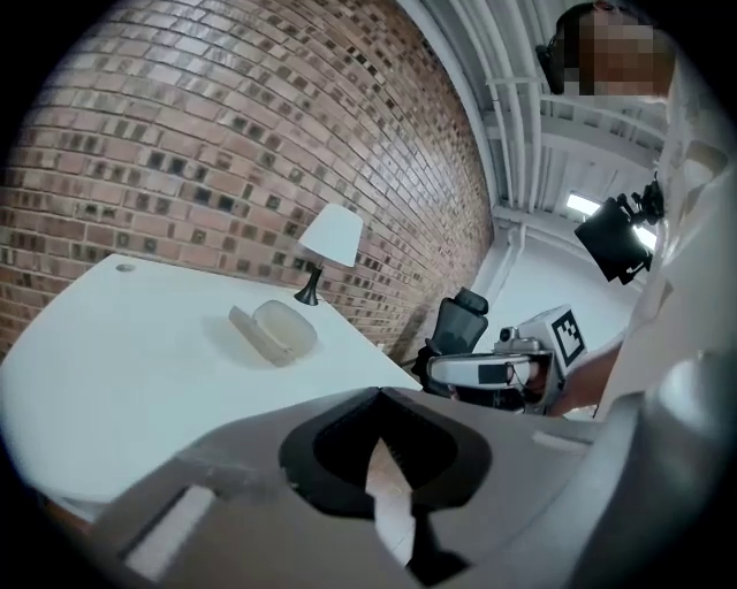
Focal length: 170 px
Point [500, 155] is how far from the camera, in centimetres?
About 132.1 cm.
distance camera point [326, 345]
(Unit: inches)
I'd say 17.4 in.
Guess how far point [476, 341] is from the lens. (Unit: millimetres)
Depth: 1415 mm.
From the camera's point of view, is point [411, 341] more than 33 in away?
yes
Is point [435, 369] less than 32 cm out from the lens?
yes
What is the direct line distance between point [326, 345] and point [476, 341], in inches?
57.6 in or so.
